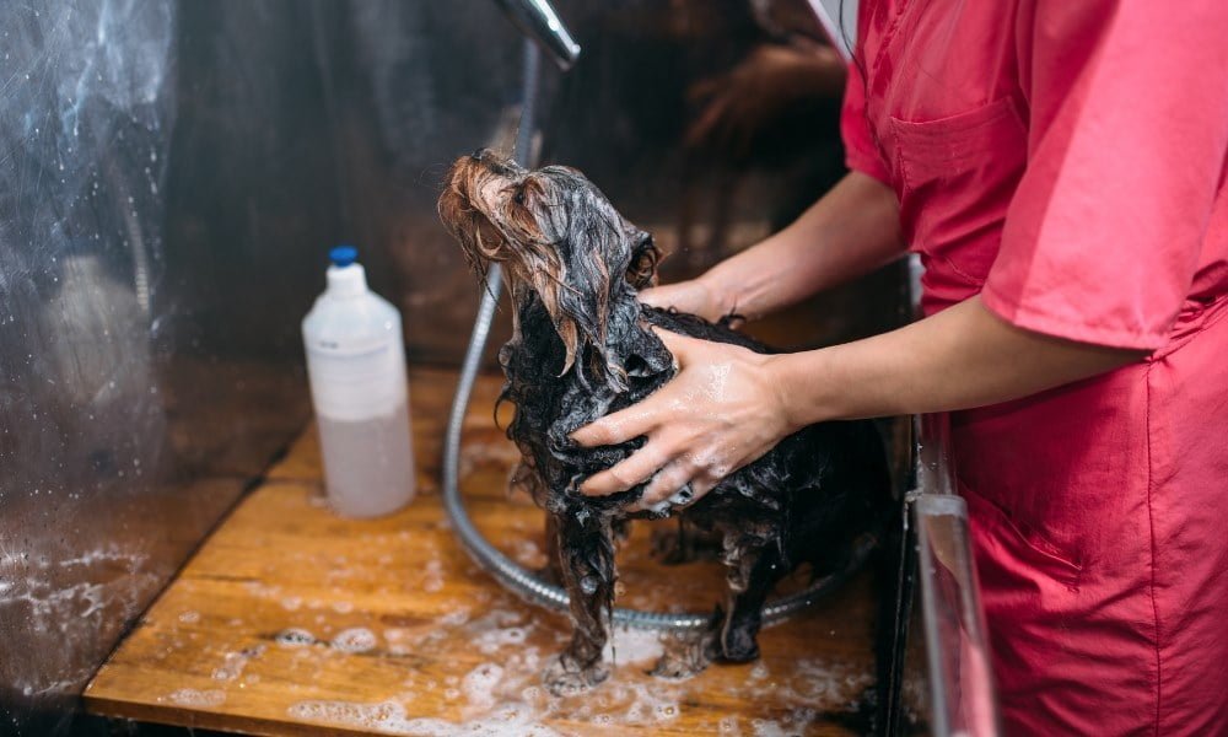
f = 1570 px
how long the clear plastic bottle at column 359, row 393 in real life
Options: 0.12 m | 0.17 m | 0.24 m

0.24 m

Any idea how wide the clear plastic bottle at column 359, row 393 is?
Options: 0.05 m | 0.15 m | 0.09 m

0.09 m

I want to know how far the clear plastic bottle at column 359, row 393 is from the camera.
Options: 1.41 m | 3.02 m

1.41 m

